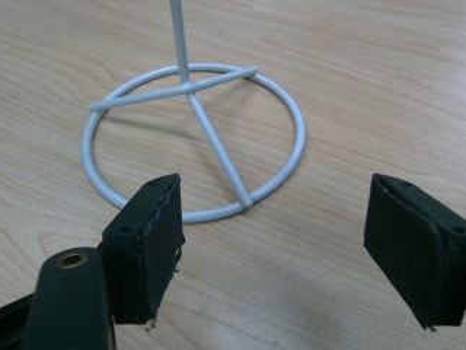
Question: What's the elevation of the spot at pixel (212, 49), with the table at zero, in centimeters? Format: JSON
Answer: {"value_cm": 0.0}

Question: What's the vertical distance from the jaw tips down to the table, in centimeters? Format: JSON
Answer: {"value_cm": 4.8}

